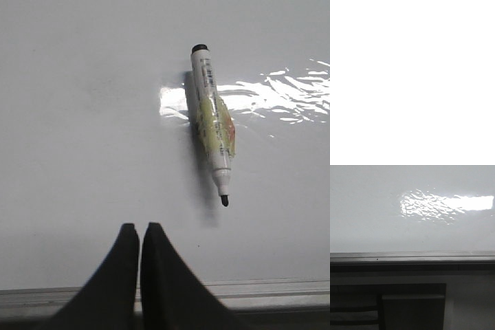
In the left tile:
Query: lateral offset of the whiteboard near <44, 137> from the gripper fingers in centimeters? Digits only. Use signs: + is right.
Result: -7.3
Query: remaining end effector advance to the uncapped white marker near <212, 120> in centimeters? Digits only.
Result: 14.4
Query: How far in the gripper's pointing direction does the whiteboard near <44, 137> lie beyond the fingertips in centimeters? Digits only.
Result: 15.9
